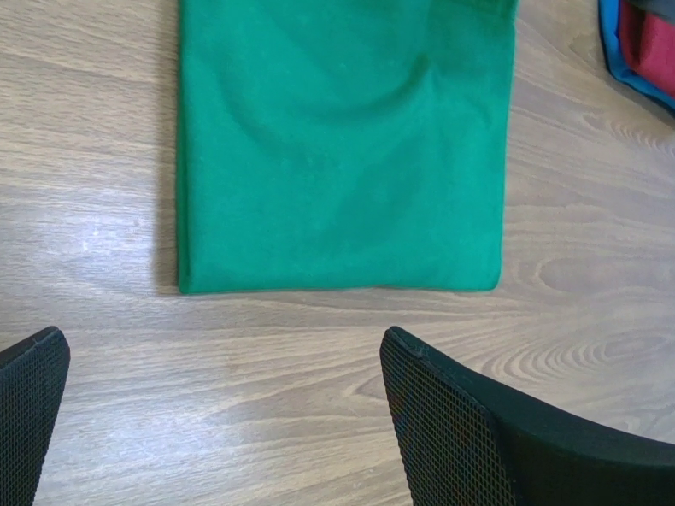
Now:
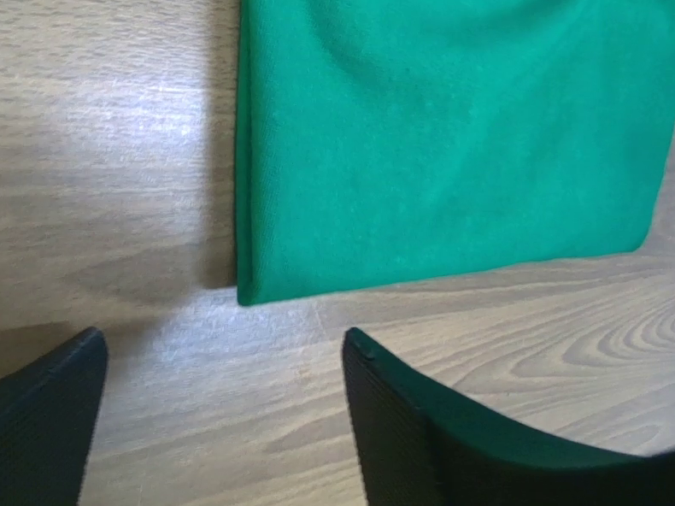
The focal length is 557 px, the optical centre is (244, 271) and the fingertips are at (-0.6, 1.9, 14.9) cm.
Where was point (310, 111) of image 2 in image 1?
[226, 159]
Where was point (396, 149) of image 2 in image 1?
[289, 189]
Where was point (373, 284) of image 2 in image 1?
[280, 285]
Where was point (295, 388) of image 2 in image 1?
[226, 372]
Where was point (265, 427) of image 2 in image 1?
[202, 402]
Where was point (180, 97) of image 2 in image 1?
[138, 149]
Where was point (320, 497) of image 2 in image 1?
[251, 471]
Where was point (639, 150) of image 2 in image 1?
[476, 205]
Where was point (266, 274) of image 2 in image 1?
[198, 267]
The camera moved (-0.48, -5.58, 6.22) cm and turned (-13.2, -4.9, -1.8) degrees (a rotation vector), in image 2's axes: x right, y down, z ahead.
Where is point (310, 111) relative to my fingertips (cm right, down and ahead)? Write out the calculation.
Same point in image 1: (226, 159)
Lens distortion: small
With the camera's turn undone = (226, 159) rotated by (13.2, 4.9, 1.8) degrees = (280, 16)
Shift in y = 16 − 111 = -95 px
Pixels from centre = 16 − 271 = -255 px
Depth = (focal length × move down − pixels from centre × move ahead) ÷ shift = (557 × (-5.58) − (-255) × 6.22) ÷ (-95) = (-3108.06 − (-1586.1)) ÷ (-95) = -1521.96 ÷ (-95) = 16.0 cm
Right of the camera = (x − centre x) × depth ÷ focal length = (310 − 244) × 16.0 ÷ 557 = 1.9 cm
Down from the camera = (y − centre y) × depth ÷ focal length = (111 − 271) × 16.0 ÷ 557 = -4.6 cm
Offset = (right, down, depth) − fingertips = (1.9, -4.6, 16.0) − (-0.6, 1.9, 14.9) = (2.5, -6.5, 1.1) cm
If I closed now, would that point be between the fingertips? no
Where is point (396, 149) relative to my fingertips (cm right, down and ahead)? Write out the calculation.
Same point in image 1: (289, 189)
Lens distortion: small
With the camera's turn undone = (289, 189) rotated by (13.2, 4.9, 1.8) degrees = (347, 51)
Shift in y = 51 − 149 = -98 px
Pixels from centre = 51 − 271 = -220 px
Depth = (focal length × move down − pixels from centre × move ahead) ÷ shift = (557 × (-5.58) − (-220) × 6.22) ÷ (-98) = (-3108.06 − (-1368.4)) ÷ (-98) = -1739.66 ÷ (-98) = 17.8 cm
Right of the camera = (x − centre x) × depth ÷ focal length = (396 − 244) × 17.8 ÷ 557 = 4.9 cm
Down from the camera = (y − centre y) × depth ÷ focal length = (149 − 271) × 17.8 ÷ 557 = -3.9 cm
Offset = (right, down, depth) − fingertips = (4.9, -3.9, 17.8) − (-0.6, 1.9, 14.9) = (5.5, -5.8, 2.9) cm
If I closed now, would that point be between the fingertips? no
